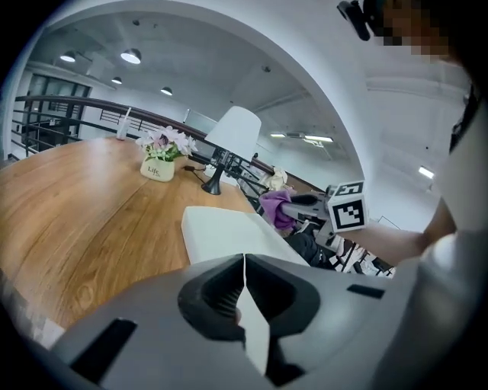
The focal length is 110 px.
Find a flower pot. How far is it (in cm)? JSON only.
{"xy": [156, 170], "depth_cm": 33.8}
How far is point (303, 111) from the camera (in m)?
2.840
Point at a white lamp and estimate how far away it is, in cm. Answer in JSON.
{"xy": [236, 132], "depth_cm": 38.5}
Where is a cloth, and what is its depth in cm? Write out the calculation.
Position in the image: (270, 201)
Endpoints: (273, 191), (281, 229)
Span in pixels = √((281 − 273)² + (229 − 191)²) = 39 px
Actual span ≈ 10.2 cm
Depth = focal length × actual span / span in pixels = 110 × 10.2 / 39 = 28.8 cm
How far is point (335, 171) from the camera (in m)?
3.735
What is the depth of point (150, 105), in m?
3.119
